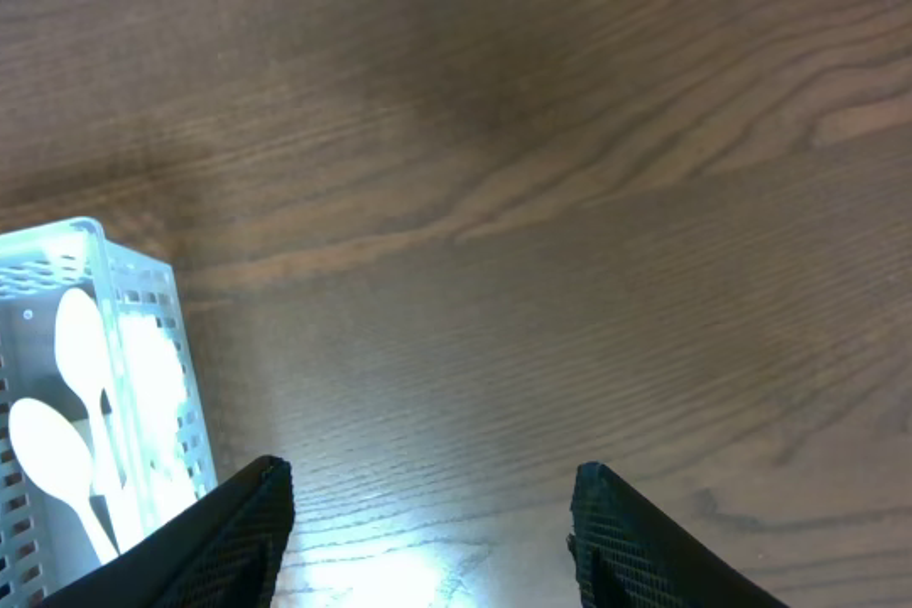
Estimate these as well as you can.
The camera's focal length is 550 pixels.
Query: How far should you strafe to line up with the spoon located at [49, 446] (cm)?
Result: 21.3 centimeters left
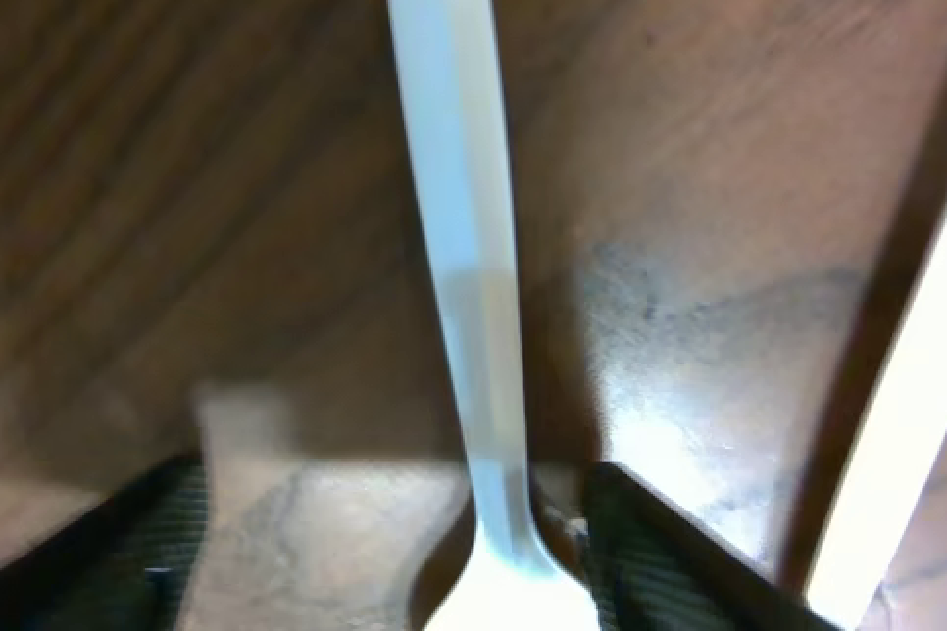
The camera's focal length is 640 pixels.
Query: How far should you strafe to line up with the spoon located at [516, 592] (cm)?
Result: 2.0 centimeters right
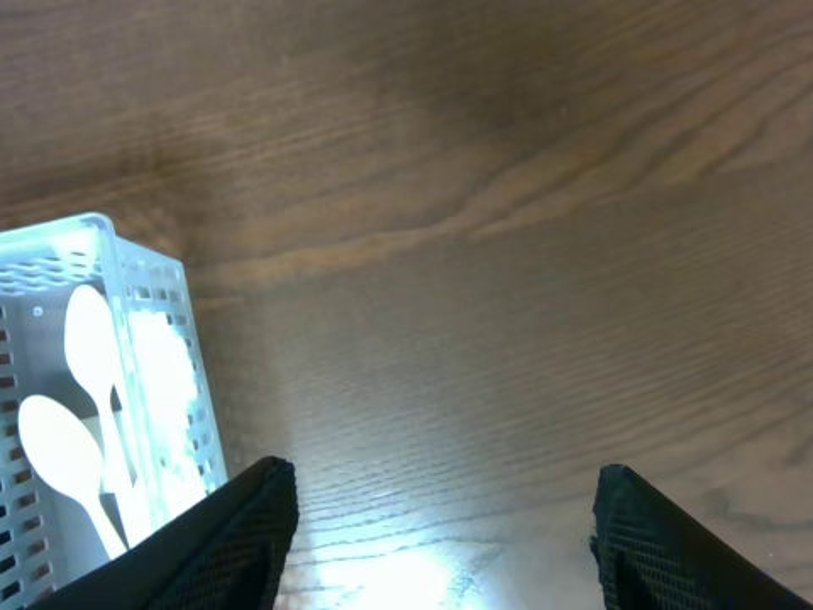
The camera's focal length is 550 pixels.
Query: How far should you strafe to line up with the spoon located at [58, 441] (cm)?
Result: 21.5 centimeters left
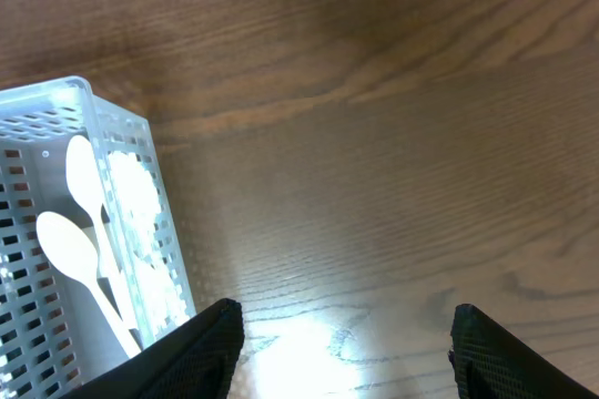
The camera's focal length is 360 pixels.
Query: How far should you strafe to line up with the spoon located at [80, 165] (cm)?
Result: 22.1 centimeters left
